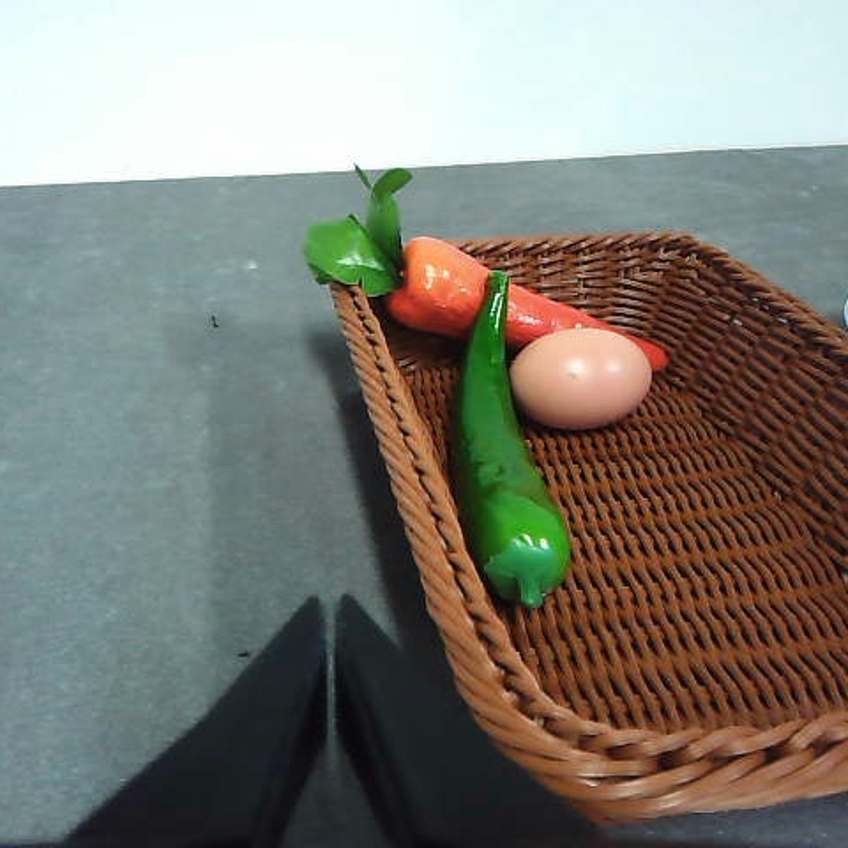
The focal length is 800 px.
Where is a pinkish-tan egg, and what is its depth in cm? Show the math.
Position in the image: (578, 378)
Endpoints: (511, 378), (651, 378)
Apparent size = 651 − 511 = 140 px
Real size ≈ 5.8 cm
Depth = focal length × real size ÷ apparent size = 800 × 5.8 ÷ 140 = 33.1 cm
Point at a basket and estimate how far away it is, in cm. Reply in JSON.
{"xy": [700, 666], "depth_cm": 25.2}
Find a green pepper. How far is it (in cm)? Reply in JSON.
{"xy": [516, 530], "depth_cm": 25.1}
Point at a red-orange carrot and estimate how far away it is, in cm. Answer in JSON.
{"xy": [442, 292], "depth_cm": 36.6}
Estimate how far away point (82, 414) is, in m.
0.397
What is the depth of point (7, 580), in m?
0.301
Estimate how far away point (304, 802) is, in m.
0.228
